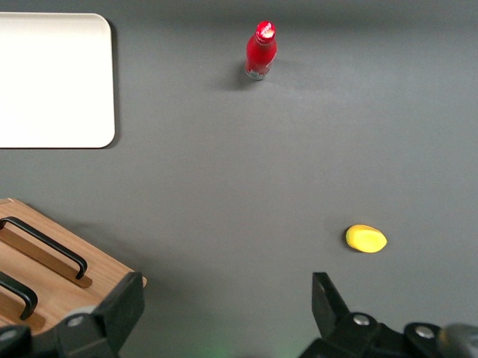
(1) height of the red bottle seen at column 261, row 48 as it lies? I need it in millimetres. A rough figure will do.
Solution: Approximately 186 mm
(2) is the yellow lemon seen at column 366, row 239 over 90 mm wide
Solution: No
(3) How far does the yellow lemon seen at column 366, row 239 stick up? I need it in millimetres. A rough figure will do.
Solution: Approximately 44 mm
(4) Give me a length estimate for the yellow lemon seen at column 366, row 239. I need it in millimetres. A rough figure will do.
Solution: Approximately 80 mm
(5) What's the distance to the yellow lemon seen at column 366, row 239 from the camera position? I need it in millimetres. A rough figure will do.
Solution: Approximately 602 mm
